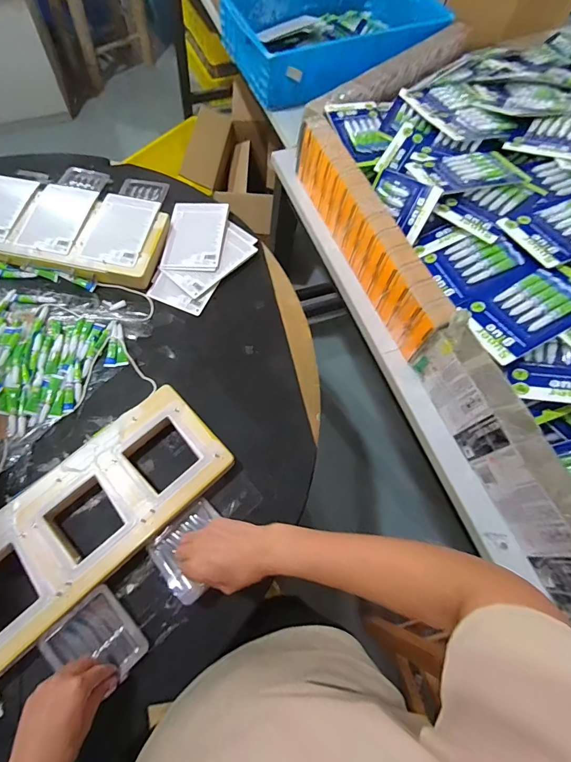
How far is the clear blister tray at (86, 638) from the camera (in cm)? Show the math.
Edge pixels: (53, 671), (124, 608)
True size: about 12.3 cm
Size in the image = sqrt((124 - 53)^2 + (671 - 608)^2) = 95 px
Focal length: about 380 px
Distance from the camera = focal length * true size / size in the image = 380 * 12.3 / 95 = 49.2 cm
